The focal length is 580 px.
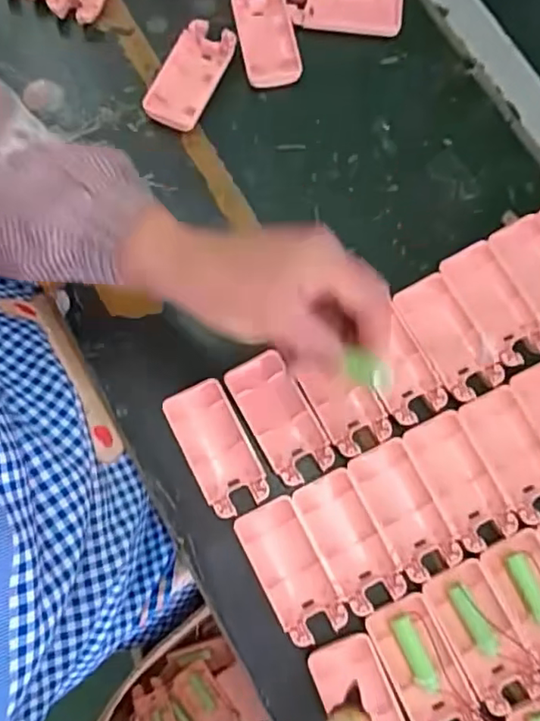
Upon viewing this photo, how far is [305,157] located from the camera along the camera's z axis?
48.8cm

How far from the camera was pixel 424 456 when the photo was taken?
16.42 inches

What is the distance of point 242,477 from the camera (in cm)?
41.2

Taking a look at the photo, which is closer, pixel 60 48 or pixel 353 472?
pixel 353 472

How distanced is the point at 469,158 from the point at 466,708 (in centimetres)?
41.4

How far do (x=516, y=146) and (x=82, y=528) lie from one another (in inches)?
17.85

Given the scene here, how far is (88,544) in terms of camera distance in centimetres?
36.4

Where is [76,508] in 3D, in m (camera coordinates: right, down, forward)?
(-0.110, 0.084, 0.320)

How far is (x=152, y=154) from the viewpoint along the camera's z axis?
48.5 cm

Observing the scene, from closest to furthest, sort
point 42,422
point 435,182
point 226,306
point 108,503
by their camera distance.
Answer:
point 226,306 → point 42,422 → point 108,503 → point 435,182

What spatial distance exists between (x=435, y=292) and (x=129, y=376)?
245mm

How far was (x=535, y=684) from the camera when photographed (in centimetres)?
38.2

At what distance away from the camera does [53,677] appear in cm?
34.3

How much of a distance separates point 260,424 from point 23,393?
0.162 m

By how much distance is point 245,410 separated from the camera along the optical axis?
16.48 inches

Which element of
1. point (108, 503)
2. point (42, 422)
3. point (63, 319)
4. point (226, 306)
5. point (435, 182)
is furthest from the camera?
point (435, 182)

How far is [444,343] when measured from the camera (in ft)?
1.454

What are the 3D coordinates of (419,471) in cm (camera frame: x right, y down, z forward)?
(10.6, 8.0, 41.4)

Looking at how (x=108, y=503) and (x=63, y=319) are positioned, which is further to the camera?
(x=63, y=319)

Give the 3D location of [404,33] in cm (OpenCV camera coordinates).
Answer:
(11.4, -27.9, 52.2)

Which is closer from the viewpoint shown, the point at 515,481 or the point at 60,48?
the point at 515,481

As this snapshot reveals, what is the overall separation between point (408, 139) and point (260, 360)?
0.754 ft

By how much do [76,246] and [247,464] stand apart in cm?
19.2
